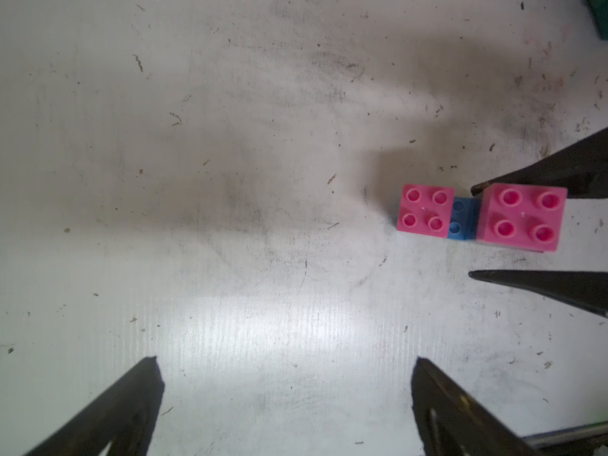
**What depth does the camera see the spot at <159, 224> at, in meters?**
~0.180 m

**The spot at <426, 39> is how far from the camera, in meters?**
~0.237 m

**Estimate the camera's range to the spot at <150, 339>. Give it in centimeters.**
~18.3 cm

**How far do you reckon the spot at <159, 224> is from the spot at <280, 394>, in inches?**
~6.5 in

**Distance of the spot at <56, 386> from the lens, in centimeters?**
~16.6 cm

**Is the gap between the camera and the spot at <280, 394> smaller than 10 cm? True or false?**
false

